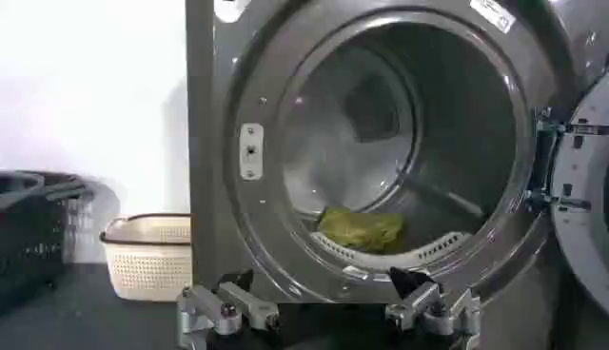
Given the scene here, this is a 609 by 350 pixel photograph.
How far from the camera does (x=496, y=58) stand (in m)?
0.156

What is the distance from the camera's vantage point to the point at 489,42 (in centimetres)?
15.4

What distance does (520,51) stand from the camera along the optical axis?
156 millimetres

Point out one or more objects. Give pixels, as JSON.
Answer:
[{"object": "cloth", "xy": [361, 230]}]
